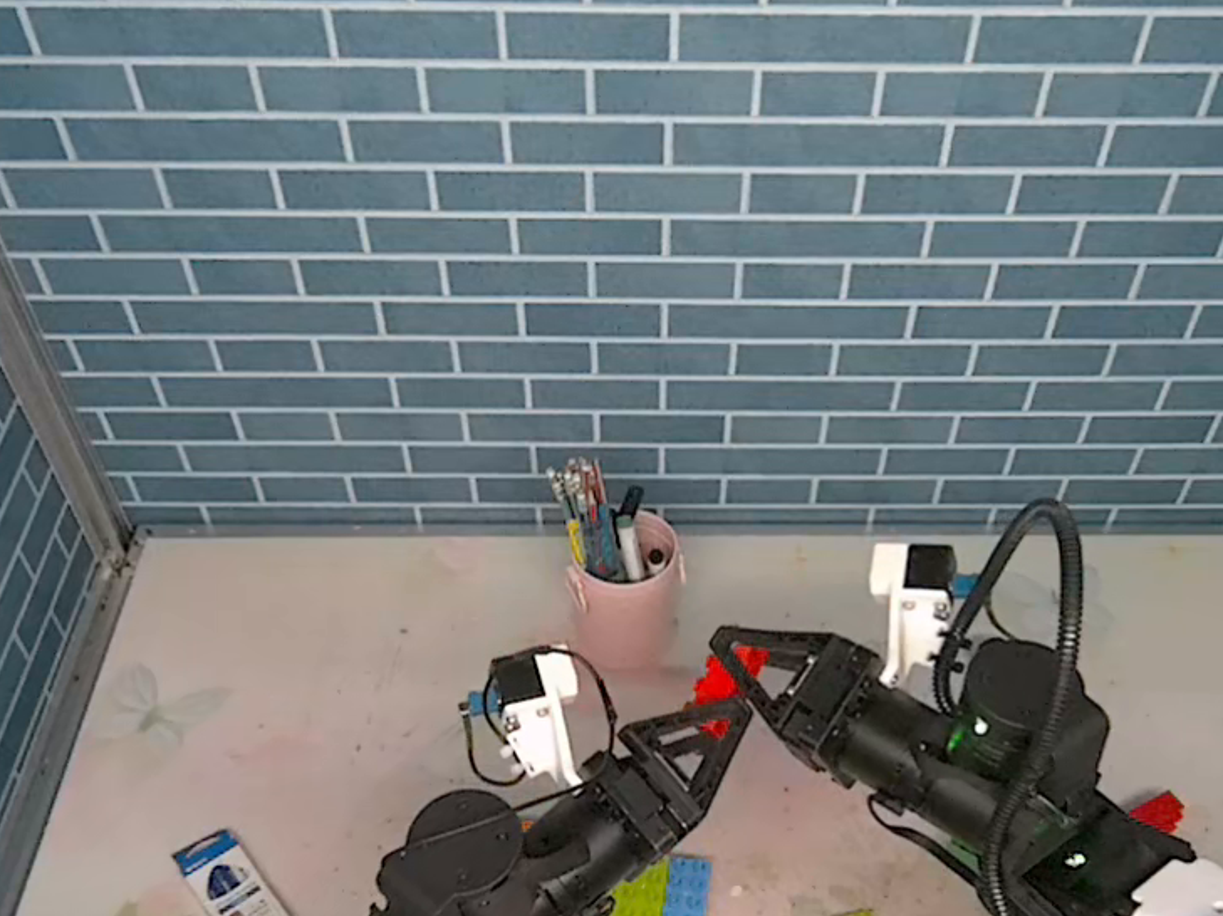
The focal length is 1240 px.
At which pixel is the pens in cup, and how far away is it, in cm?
(599, 536), 103.6 cm
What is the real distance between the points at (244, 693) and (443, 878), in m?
0.594
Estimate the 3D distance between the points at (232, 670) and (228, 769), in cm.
10.3
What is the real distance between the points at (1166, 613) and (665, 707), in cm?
49.8
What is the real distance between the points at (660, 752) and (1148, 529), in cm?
80.7
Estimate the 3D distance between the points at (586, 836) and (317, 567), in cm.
64.3
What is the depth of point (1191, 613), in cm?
119.0
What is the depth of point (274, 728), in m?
1.083
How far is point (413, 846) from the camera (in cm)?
59.7
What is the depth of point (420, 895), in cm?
58.1
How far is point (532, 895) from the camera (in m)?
0.630
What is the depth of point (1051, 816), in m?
0.602
